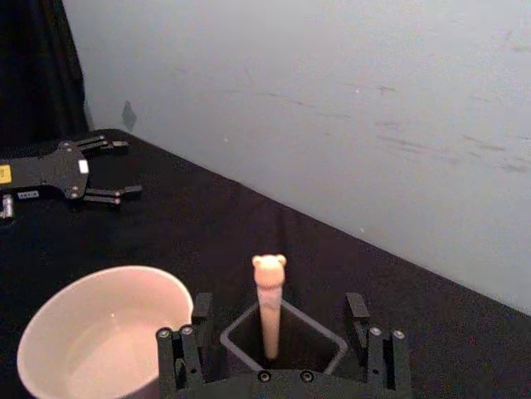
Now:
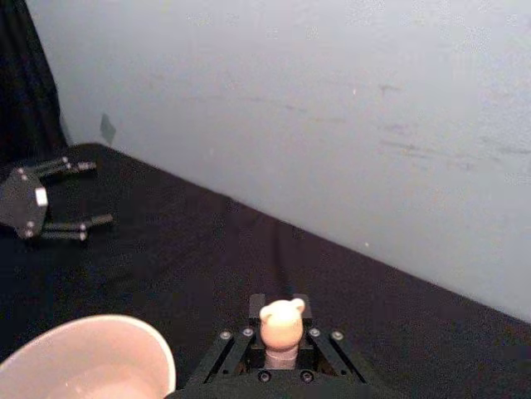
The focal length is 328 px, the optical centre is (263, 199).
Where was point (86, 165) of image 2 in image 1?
[120, 143]
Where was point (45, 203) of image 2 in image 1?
[86, 172]
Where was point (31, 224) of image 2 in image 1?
[75, 187]
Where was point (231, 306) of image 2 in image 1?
[239, 273]
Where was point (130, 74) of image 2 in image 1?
[155, 66]
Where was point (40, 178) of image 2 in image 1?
[82, 151]
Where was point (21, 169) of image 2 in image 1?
[66, 143]
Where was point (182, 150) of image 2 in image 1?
[199, 138]
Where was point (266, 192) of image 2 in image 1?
[274, 179]
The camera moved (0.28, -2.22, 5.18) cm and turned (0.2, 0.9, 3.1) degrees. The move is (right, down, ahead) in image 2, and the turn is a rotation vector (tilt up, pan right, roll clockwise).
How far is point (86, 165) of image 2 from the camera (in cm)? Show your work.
In image 1: (120, 143)
Lens distortion: small
With the camera's turn undone = (120, 143) rotated by (-0.2, -0.9, -3.1) degrees = (111, 152)
Disparity in x = 111 - 86 = 25 px
Pixels from centre = 111 - 263 = -152 px
Depth = (focal length * move right - pixels from centre * move ahead) / disparity = (328 * 0.28 - (-152) * 5.18) / 25 = (91.84 - (-787.36)) / 25 = 879.2 / 25 = 35.2 cm
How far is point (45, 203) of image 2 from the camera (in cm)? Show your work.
In image 1: (86, 172)
Lens distortion: small
With the camera's turn undone = (86, 172) rotated by (-0.2, -0.9, -3.1) degrees = (78, 183)
Disparity in x = 78 - 45 = 33 px
Pixels from centre = 78 - 263 = -185 px
Depth = (focal length * move right - pixels from centre * move ahead) / disparity = (328 * 0.28 - (-185) * 5.18) / 33 = (91.84 - (-958.3)) / 33 = 1050.14 / 33 = 31.8 cm
